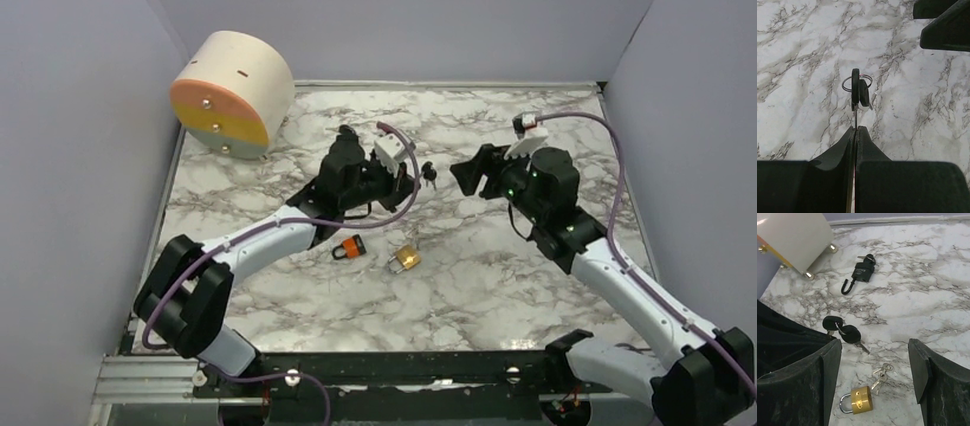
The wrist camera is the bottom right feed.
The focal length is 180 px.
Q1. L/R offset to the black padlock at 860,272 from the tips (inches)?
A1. It comes to 2 in to the left.

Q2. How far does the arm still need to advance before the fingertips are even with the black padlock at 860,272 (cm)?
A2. Something like 33 cm.

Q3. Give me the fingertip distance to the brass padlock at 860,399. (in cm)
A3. 25 cm in a straight line.

